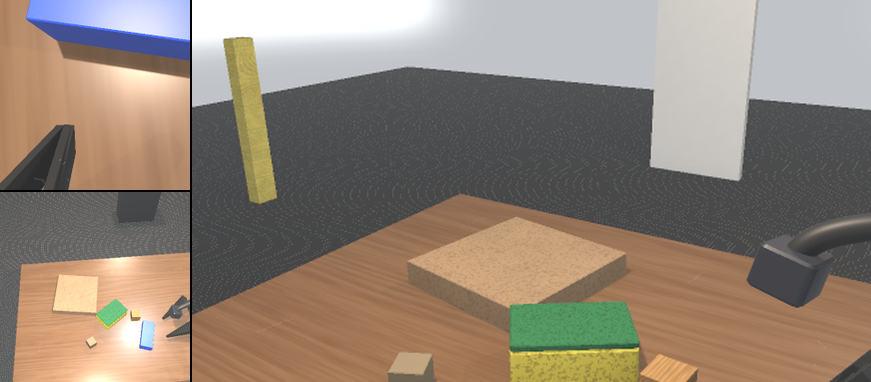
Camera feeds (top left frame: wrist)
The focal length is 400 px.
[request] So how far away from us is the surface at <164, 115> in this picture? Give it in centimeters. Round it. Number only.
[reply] 15
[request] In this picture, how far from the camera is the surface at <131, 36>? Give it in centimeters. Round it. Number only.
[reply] 13
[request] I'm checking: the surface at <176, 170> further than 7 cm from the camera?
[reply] Yes
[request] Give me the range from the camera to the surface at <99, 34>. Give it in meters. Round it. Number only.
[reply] 0.14
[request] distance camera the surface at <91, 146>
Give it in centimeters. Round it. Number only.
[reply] 16
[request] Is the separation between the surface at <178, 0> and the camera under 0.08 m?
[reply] No
